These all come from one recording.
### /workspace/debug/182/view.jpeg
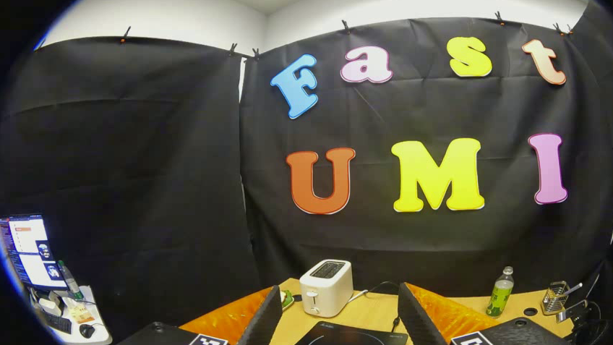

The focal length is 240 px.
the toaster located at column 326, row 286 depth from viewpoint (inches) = 23.2
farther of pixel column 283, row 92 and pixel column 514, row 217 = pixel column 283, row 92
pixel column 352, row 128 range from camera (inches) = 34.9
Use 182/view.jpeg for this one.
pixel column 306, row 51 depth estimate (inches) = 40.3
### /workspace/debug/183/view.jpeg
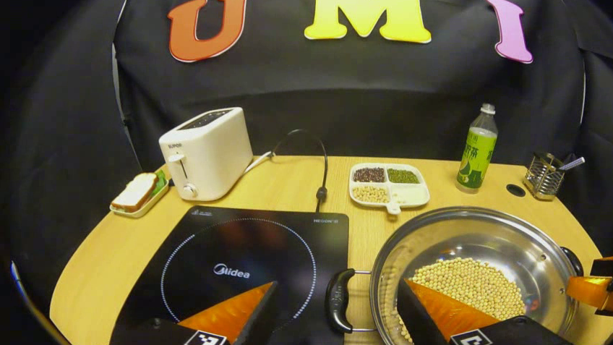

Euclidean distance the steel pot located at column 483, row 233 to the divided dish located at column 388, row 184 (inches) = 8.6
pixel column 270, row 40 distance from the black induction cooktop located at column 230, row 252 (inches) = 22.6
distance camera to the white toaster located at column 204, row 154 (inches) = 15.8
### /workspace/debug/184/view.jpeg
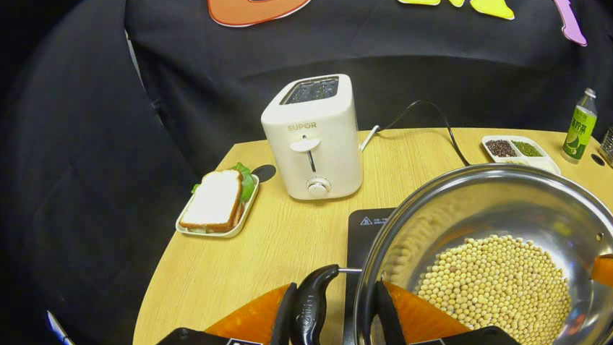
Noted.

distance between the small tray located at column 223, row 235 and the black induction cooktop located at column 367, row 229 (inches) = 7.9
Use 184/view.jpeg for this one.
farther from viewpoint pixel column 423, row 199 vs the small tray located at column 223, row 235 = small tray located at column 223, row 235
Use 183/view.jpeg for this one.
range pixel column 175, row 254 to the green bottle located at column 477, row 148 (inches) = 20.9
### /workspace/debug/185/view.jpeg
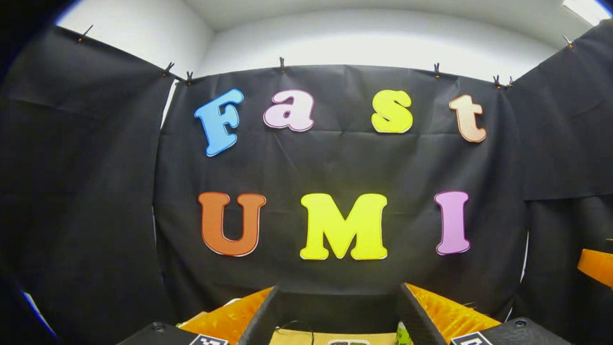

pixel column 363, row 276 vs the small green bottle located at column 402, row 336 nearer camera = small green bottle located at column 402, row 336
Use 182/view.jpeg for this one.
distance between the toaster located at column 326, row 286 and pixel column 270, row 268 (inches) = 20.5
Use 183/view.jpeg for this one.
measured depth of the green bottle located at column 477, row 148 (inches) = 13.5
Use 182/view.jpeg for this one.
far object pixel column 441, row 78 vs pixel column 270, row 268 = pixel column 270, row 268
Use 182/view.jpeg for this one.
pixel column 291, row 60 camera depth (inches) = 41.9
